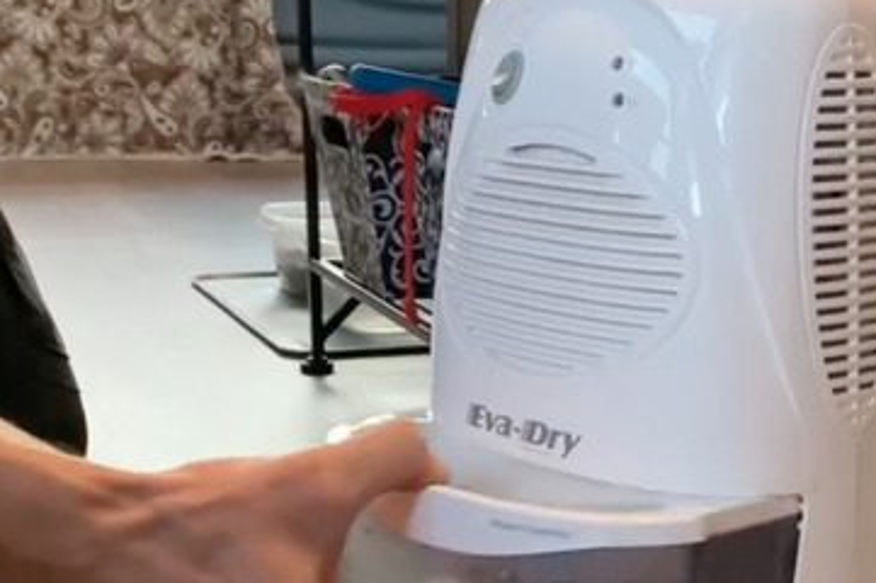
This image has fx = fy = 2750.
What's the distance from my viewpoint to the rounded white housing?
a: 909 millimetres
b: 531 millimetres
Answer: a
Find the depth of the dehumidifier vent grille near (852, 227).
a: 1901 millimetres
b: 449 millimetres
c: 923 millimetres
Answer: c
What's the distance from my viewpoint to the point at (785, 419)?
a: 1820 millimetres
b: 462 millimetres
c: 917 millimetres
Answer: c
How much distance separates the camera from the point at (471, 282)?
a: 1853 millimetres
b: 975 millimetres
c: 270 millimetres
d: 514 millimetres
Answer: b
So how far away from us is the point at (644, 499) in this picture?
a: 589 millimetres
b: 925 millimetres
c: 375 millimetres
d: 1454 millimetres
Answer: b
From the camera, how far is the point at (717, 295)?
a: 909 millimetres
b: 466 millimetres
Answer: a
